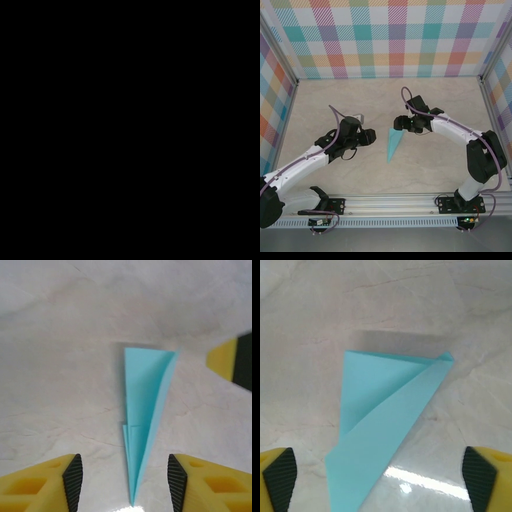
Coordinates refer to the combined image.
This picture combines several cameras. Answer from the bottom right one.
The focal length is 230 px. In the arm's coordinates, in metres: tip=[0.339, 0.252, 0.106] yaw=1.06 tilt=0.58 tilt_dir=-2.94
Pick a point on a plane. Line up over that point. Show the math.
Plane: pixel (378, 419)
Spot straight below the gripper: (427, 412)
Error right in the picture ≈ -0.037 m
Error up in the picture ≈ -0.006 m
Picture right, in the arm's axes = (cos(yaw), sin(yaw)) = (cos(1.06), sin(1.06)) = (0.489, 0.872)
Picture up, in the arm's axes = (-sin(yaw), cos(yaw)) = (-0.872, 0.489)
Move = error right · picture right + error up · picture up = -0.037 · (0.489, 0.872) + (-0.006) · (-0.872, 0.489) = (-0.013, -0.035) m
New position = tip + move = (0.339, 0.252) + (-0.013, -0.035) = (0.326, 0.217) m
Length of the move = √((-0.013)² + (-0.035)²) = 0.037 m
Lined up before the move (within 0.02 m)? 0.037 ≥ 0.02, so no
